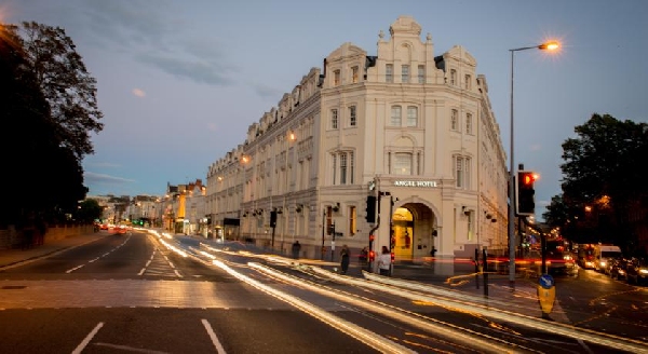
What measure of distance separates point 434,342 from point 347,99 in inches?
1433

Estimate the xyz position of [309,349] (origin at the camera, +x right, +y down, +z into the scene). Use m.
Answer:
(-0.26, 3.12, 9.24)

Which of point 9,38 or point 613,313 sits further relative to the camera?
point 9,38

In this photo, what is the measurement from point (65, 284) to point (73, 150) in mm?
29435

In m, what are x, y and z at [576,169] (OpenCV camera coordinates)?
(30.04, -0.84, 60.84)

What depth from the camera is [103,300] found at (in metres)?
14.4

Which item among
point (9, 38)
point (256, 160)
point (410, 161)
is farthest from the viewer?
point (256, 160)

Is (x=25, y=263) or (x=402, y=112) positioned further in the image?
(x=402, y=112)

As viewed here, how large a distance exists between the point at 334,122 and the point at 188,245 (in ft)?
84.8

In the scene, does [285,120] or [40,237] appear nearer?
[40,237]

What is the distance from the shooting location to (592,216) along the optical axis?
68438 mm

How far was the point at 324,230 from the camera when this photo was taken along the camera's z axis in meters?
46.0

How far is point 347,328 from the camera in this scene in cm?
1135

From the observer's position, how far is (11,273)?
862 inches

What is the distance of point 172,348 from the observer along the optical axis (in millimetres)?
8953

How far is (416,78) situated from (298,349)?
36824mm

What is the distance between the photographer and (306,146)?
51.7 metres

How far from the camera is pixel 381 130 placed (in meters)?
43.3

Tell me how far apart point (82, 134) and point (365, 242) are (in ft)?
85.6

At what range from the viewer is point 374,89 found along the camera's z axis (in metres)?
43.5

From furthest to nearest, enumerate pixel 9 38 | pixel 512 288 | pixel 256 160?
pixel 256 160 > pixel 9 38 > pixel 512 288

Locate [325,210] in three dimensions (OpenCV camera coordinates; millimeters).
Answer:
(146, 3072, 46125)

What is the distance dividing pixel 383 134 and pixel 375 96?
3319 mm
